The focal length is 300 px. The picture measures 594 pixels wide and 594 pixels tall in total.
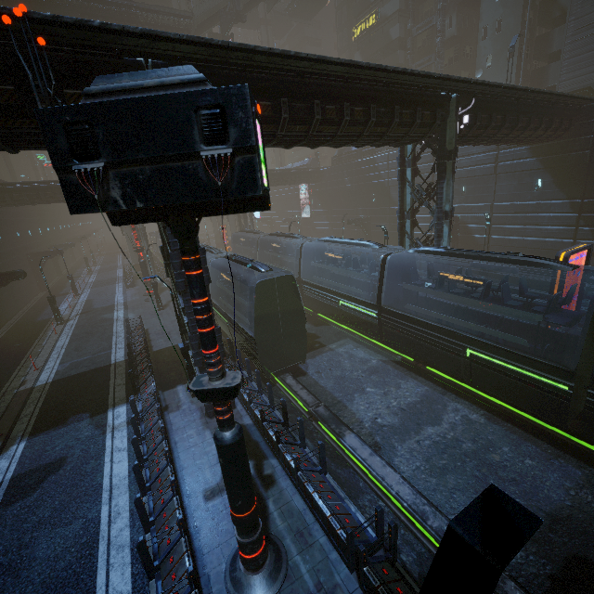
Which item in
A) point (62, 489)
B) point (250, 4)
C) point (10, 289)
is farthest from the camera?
point (250, 4)

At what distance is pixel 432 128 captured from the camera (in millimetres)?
13906

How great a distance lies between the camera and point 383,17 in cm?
4097

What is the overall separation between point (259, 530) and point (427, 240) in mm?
16813

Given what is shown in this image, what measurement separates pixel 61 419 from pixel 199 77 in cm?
1503

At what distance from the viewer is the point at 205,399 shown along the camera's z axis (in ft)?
17.1

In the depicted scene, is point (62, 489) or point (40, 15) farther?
point (62, 489)

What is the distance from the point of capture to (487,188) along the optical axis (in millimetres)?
26109

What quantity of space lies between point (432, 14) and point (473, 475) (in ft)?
172

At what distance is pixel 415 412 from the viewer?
41.3 feet

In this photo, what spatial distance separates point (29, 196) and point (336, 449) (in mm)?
36975

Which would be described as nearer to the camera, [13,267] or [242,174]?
[242,174]

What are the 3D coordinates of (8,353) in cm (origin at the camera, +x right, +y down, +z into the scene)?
(-1959, 382, 2019)

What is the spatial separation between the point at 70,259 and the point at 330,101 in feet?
232

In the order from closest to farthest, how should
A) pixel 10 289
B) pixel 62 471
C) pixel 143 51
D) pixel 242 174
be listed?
pixel 242 174
pixel 143 51
pixel 62 471
pixel 10 289

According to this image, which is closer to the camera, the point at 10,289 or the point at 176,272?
the point at 176,272

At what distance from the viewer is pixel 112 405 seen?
13.4 m

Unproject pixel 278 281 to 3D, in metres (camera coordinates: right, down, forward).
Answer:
(-0.83, -0.70, 13.58)

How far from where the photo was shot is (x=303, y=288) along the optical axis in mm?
22703

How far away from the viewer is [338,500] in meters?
7.80

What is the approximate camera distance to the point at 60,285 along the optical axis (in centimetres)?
4062

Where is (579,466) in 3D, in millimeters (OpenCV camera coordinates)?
(9114, 5463, 9578)

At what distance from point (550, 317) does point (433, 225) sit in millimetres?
7654
